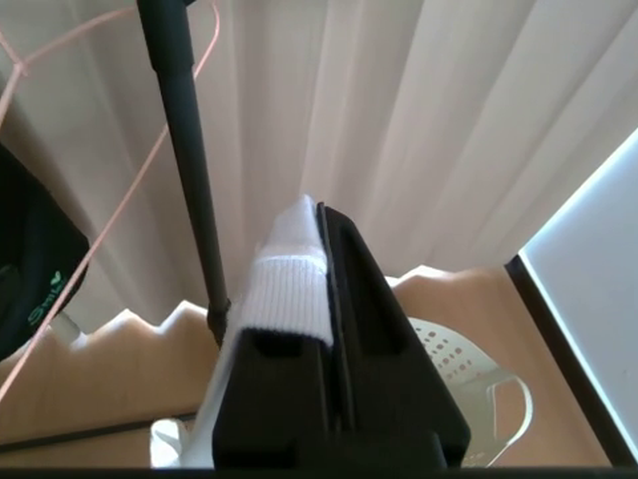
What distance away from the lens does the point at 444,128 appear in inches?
35.96

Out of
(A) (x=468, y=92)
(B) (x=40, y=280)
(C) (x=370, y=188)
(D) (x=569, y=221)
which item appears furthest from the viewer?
(D) (x=569, y=221)

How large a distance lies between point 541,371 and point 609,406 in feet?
0.60

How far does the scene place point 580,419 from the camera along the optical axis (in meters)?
1.29

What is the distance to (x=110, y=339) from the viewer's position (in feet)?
4.03

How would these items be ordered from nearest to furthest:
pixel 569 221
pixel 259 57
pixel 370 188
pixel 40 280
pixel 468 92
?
1. pixel 40 280
2. pixel 259 57
3. pixel 468 92
4. pixel 370 188
5. pixel 569 221

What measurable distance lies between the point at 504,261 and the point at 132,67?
1293 mm

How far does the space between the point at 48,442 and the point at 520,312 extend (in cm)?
144.6

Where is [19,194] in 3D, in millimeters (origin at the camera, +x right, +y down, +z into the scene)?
(-365, -55, 489)

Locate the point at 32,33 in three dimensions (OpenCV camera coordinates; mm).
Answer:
(-398, -286, 558)

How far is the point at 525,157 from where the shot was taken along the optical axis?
1.05 metres

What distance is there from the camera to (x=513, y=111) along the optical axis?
91.5 centimetres

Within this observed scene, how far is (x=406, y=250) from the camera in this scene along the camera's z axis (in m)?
1.31

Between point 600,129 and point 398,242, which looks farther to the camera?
point 398,242

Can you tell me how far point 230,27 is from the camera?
63.8cm

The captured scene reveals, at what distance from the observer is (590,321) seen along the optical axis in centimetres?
123.0

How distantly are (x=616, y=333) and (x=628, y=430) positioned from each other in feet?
0.83

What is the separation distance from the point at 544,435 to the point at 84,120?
4.572 ft

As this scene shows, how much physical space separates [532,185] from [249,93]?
0.79 metres

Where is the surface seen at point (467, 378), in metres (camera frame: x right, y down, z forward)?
(0.366, 0.346, 1.104)

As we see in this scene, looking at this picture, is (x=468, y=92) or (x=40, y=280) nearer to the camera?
(x=40, y=280)

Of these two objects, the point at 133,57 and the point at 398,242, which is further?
the point at 398,242

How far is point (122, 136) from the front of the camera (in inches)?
29.99
